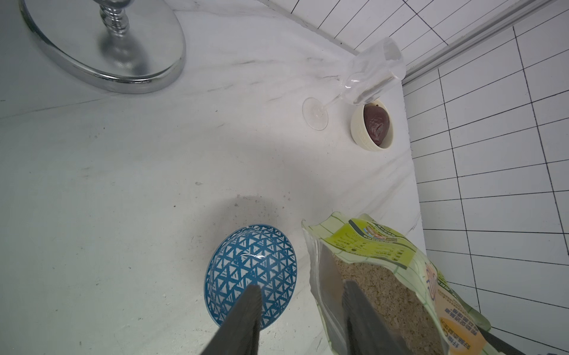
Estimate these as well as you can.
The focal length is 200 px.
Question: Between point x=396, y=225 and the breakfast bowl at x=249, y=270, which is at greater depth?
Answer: point x=396, y=225

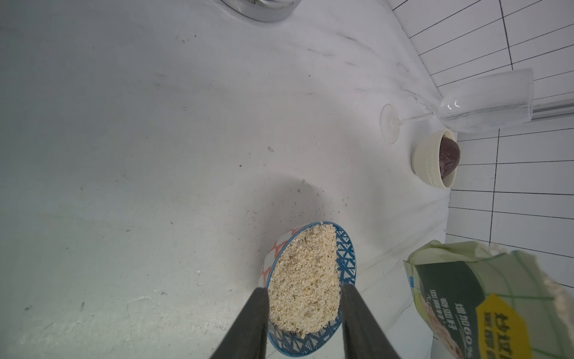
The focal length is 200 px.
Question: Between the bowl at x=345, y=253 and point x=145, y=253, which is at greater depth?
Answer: bowl at x=345, y=253

